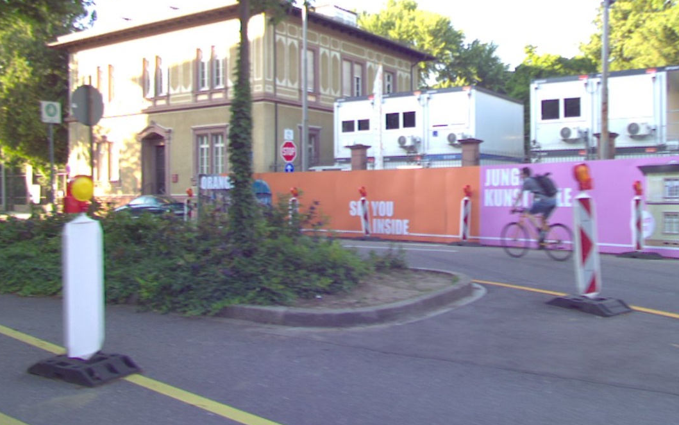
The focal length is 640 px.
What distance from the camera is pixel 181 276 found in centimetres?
774

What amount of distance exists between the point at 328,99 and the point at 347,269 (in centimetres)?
2845

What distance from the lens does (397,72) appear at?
40973mm

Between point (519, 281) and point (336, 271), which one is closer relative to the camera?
point (336, 271)

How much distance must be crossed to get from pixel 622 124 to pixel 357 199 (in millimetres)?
11101

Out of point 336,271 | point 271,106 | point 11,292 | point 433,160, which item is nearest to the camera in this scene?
point 336,271

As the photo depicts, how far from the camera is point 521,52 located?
3398 cm

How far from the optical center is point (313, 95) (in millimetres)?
33964

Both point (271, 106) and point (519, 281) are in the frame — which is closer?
point (519, 281)

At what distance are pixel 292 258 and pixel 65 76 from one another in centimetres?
4024

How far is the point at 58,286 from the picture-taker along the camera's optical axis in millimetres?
8771

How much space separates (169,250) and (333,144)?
27.3 metres

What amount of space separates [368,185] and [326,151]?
16.5 m

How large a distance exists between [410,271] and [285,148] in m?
24.1

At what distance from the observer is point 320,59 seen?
34583mm

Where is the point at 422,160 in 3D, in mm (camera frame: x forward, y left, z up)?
(27763, -3643, 2196)

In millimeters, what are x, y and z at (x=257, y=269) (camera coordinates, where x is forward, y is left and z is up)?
(7433, 915, -620)

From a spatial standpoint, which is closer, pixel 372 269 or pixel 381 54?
pixel 372 269

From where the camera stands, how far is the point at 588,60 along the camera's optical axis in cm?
3395

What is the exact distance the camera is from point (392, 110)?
28.8 m

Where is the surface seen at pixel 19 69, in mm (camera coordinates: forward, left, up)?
(40153, 19254, 8493)

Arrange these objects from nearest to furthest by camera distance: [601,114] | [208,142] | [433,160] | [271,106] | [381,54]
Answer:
[601,114] → [433,160] → [271,106] → [208,142] → [381,54]

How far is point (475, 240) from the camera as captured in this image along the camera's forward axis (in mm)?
16104
